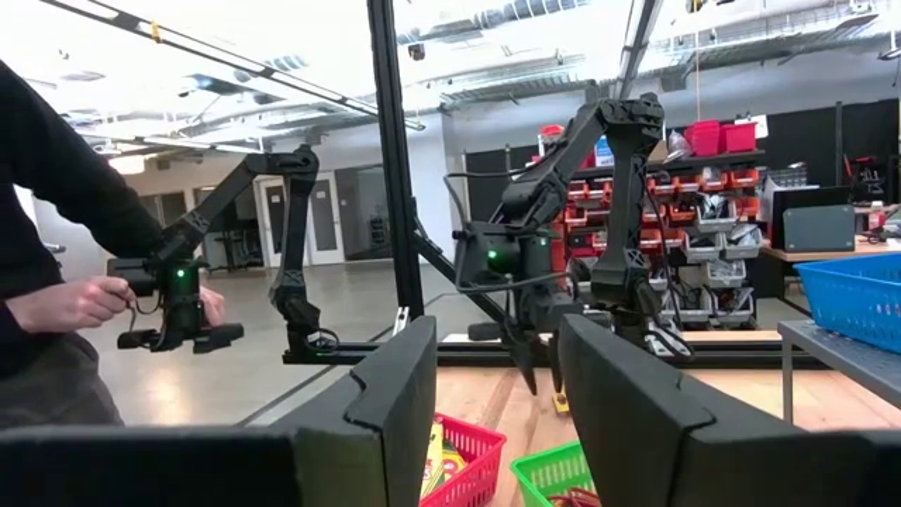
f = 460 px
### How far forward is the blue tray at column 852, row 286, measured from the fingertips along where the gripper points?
0.238 m

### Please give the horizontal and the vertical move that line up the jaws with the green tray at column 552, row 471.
right 0.075 m, then down 0.255 m

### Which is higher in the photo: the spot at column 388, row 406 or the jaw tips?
the jaw tips

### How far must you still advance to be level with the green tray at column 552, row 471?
0.206 m

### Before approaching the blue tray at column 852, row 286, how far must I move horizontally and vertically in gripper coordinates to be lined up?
right 0.311 m, then down 0.096 m

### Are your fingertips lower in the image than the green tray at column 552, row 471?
no

